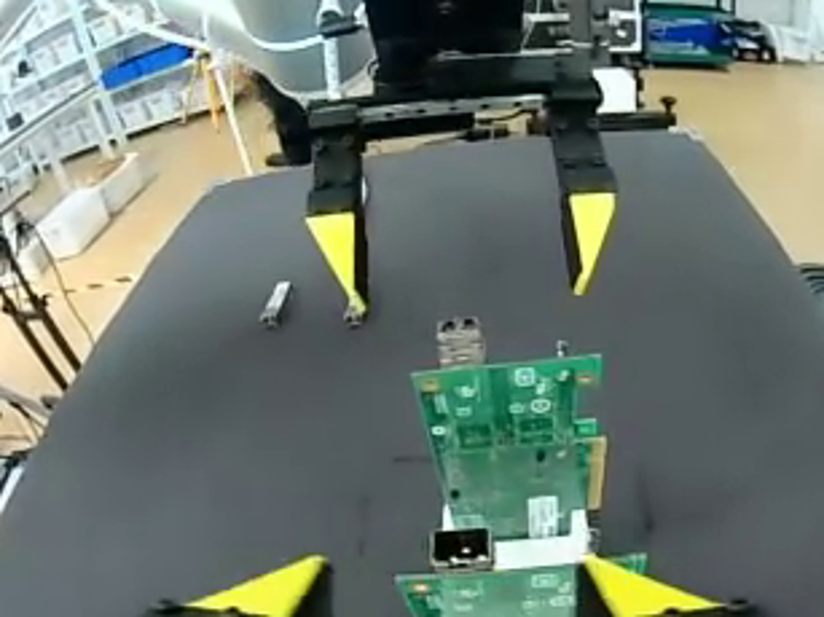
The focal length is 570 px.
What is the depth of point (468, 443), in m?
0.216
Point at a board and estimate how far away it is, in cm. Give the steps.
Position in the image: (513, 441)
Edges: (436, 457), (594, 444)
Span in pixels = sqrt((594 - 436)**2 + (457 - 444)**2) = 159 px
Real span ~ 6.2 cm
Depth = focal length * real span / span in pixels = 570 * 6.2 / 159 = 22.2 cm
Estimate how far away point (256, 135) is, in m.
3.054
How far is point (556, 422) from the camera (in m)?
0.208
